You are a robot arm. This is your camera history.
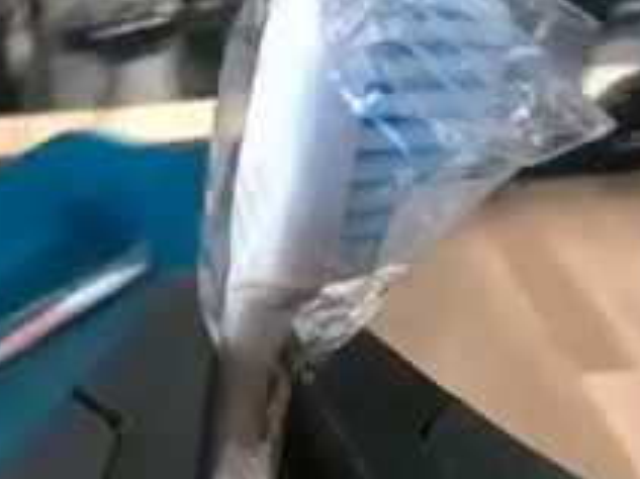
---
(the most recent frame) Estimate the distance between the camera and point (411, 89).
about 84 millimeters
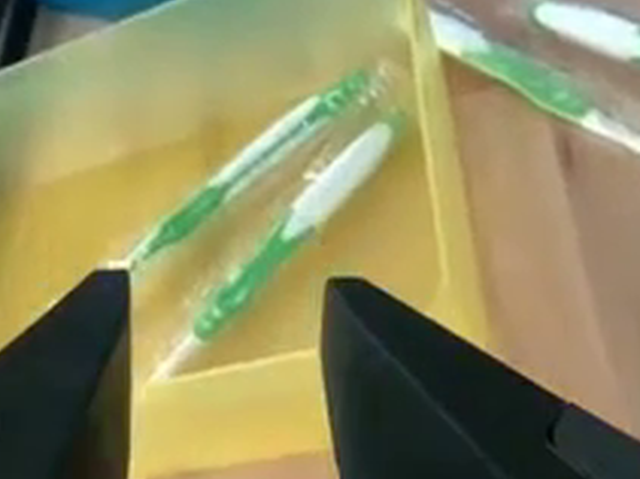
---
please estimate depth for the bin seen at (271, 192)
about 406 millimeters
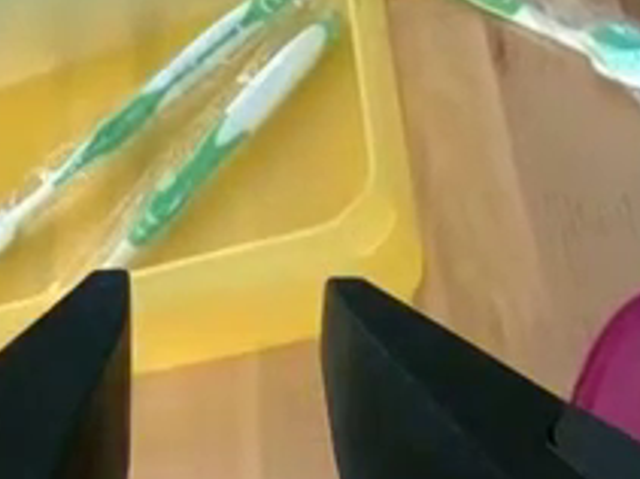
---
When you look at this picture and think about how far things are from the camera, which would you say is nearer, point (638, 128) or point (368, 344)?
point (368, 344)
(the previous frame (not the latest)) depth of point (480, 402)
about 79 millimeters
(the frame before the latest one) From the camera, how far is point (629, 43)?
about 362 millimeters
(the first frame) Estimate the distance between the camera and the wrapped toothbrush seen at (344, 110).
about 82 millimeters
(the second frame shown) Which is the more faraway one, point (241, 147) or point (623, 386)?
point (241, 147)
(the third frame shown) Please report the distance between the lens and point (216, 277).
about 280 millimeters
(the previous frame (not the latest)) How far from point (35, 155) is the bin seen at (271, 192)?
about 135 millimeters
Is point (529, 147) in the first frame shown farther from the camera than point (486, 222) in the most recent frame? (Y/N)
N
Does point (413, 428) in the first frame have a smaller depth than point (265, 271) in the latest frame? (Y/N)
Y
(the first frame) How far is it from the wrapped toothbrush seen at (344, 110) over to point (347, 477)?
about 29 millimeters
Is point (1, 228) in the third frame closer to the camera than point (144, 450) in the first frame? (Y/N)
N
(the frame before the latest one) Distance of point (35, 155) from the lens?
about 466 millimeters
